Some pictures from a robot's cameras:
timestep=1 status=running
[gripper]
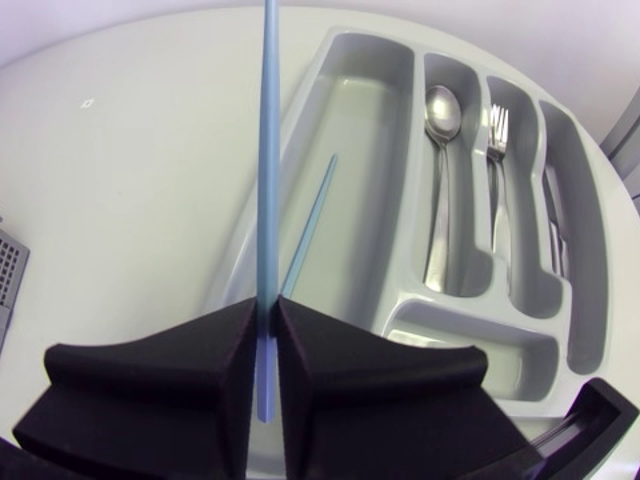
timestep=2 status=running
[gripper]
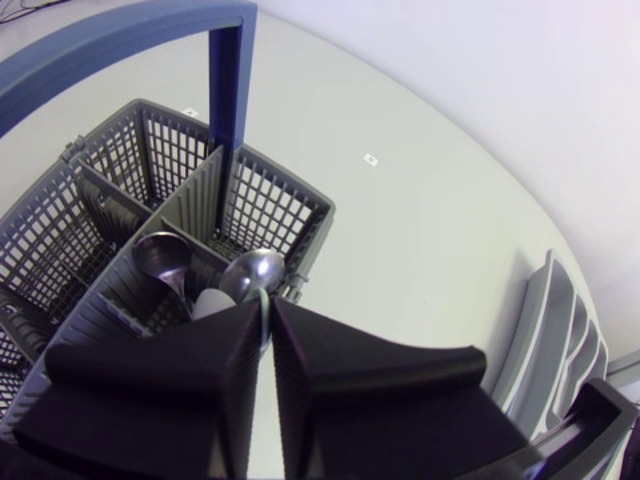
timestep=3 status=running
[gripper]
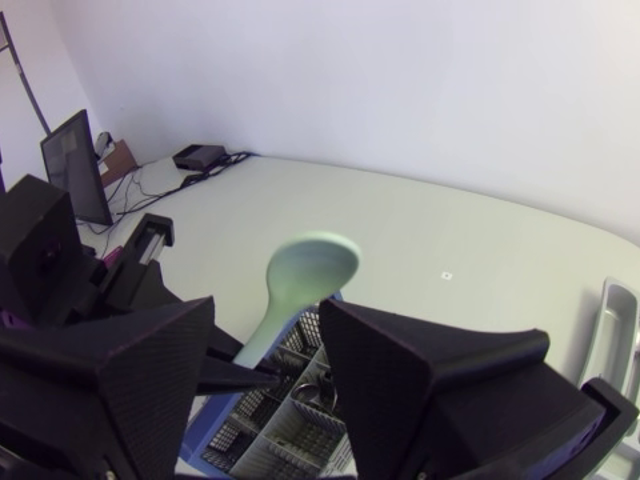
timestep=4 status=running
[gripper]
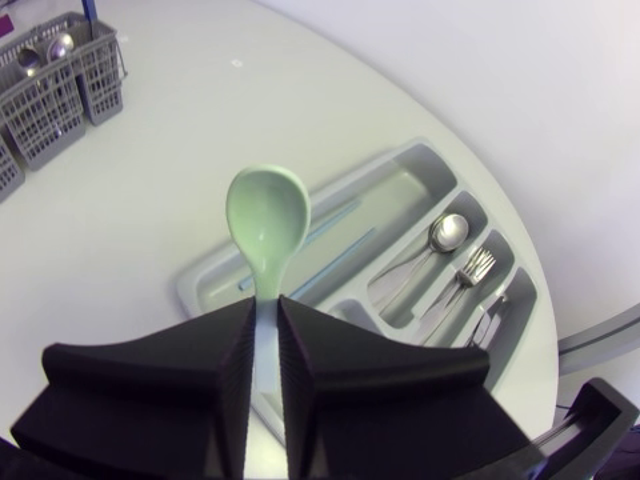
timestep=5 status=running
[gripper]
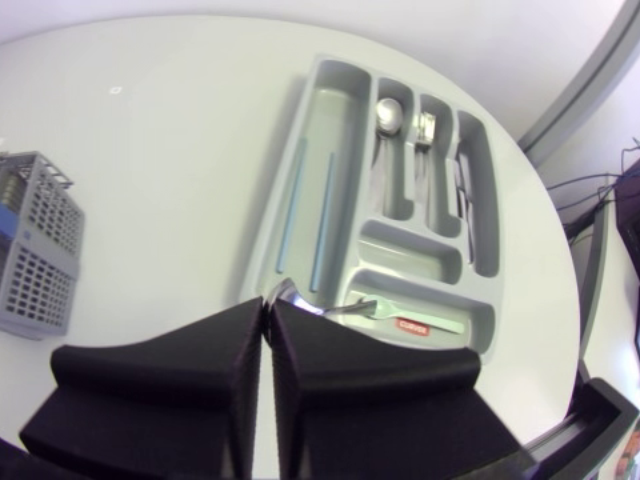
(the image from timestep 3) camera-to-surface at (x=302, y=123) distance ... 841 millimeters
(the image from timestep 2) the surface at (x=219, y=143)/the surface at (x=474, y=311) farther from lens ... The surface at (x=474, y=311)
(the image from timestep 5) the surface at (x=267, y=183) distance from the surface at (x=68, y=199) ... 223 millimeters
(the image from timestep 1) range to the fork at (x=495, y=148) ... 251 millimeters
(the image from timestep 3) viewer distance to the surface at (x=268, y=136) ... 961 millimeters
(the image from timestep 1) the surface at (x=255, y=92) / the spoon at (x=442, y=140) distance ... 187 millimeters
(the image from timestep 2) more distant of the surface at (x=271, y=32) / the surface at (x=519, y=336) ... The surface at (x=271, y=32)
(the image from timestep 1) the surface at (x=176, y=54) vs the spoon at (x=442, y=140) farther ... The surface at (x=176, y=54)
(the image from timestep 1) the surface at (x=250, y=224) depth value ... 158 millimeters
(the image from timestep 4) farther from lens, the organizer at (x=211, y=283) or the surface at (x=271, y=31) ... The surface at (x=271, y=31)
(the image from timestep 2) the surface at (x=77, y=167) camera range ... 140 millimeters
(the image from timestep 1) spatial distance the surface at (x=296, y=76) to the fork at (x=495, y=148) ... 217 millimeters
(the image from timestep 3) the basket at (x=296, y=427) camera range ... 319 millimeters
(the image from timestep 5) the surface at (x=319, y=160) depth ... 365 millimeters
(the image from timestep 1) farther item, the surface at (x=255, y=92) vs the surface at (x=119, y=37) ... The surface at (x=119, y=37)
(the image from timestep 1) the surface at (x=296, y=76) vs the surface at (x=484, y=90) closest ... The surface at (x=484, y=90)
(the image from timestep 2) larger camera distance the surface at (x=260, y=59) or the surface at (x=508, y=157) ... The surface at (x=508, y=157)
